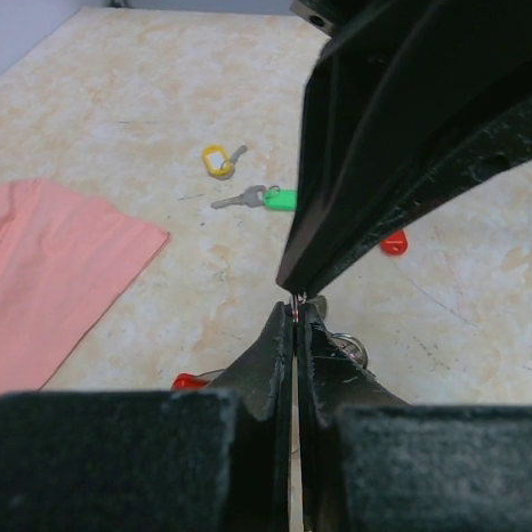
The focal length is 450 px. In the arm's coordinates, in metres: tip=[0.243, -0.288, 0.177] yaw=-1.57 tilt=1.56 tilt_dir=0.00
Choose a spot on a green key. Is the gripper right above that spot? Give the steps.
Green key: pixel (277, 200)
Where the gripper would land: (334, 456)
Gap right in the image ≈ -0.039 m
Gap up in the image ≈ 0.217 m
Image right, in the arm's axes = (cos(yaw), sin(yaw)) = (cos(-1.57), sin(-1.57)) = (0.001, -1.000)
Image up, in the arm's axes = (-sin(yaw), cos(yaw)) = (1.000, 0.001)
Move = gap right × image right + gap up × image up = -0.039 × (0.001, -1.000) + 0.217 × (1.000, 0.001) = (0.217, 0.039) m
Goal = tip + move = (0.243, -0.288) + (0.217, 0.039) = (0.460, -0.249) m
Length of the move = √(0.217² + 0.039²) = 0.220 m
Lined up (within 0.02 m)? 0.220 ≥ 0.02, so no
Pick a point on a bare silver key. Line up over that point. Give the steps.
Bare silver key: pixel (251, 198)
Where the gripper would land: (334, 456)
Gap right in the image ≈ -0.065 m
Gap up in the image ≈ 0.226 m
Image right, in the arm's axes = (cos(yaw), sin(yaw)) = (cos(-1.57), sin(-1.57)) = (0.001, -1.000)
Image up, in the arm's axes = (-sin(yaw), cos(yaw)) = (1.000, 0.001)
Move = gap right × image right + gap up × image up = -0.065 × (0.001, -1.000) + 0.226 × (1.000, 0.001) = (0.226, 0.065) m
Goal = tip + move = (0.243, -0.288) + (0.226, 0.065) = (0.469, -0.223) m
Length of the move = √(0.226² + 0.065²) = 0.235 m
Lined up already (within 0.02 m)? 0.235 ≥ 0.02, so no
